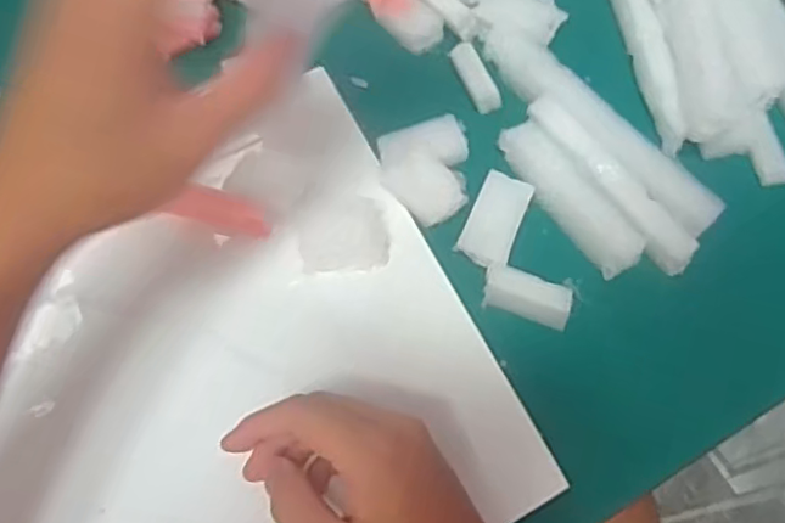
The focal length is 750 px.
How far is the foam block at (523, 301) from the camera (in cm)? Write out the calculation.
Edges: (484, 281), (571, 312)
Real size ≈ 5.2 cm
Size in pixels = √((571 - 484)² + (312 - 281)²) = 92 px
Distance from the camera = focal length · real size / size in pixels = 750 · 5.2 / 92 = 42.4 cm
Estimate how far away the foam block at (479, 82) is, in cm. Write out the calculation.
Edges: (457, 43), (494, 111)
Real size ≈ 5.0 cm
Size in pixels = √((494 - 457)² + (111 - 43)²) = 77 px
Distance from the camera = focal length · real size / size in pixels = 750 · 5.0 / 77 = 48.7 cm
